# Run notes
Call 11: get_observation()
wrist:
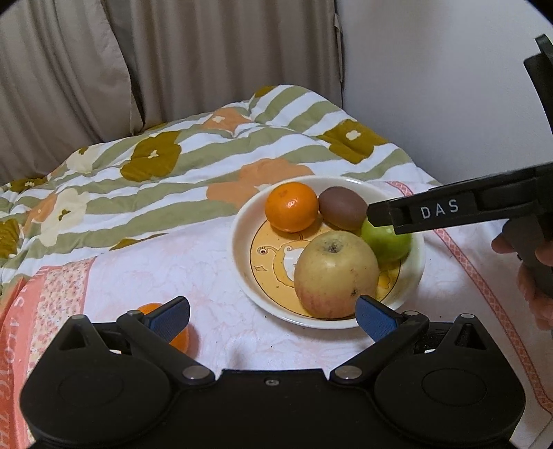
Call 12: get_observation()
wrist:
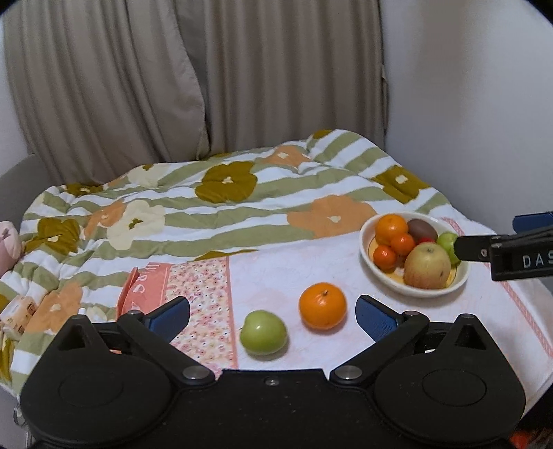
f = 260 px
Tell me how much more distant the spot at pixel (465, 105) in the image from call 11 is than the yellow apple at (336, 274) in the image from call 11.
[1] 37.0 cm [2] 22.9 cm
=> 1
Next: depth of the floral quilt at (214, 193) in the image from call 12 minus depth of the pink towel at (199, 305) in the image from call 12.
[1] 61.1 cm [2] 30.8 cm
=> 1
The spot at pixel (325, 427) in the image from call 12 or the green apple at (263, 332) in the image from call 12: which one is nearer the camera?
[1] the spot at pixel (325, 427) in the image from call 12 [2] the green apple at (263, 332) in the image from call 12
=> 1
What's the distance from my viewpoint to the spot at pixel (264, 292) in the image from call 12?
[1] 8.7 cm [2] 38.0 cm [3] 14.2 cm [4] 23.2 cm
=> 2
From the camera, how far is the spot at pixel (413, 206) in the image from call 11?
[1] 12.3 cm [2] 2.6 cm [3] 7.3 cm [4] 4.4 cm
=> 1
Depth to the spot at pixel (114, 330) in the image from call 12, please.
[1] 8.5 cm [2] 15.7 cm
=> 1
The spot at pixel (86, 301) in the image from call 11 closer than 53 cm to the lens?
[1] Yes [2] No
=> 1
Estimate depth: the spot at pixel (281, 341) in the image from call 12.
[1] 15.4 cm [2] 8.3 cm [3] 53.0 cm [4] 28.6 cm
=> 4
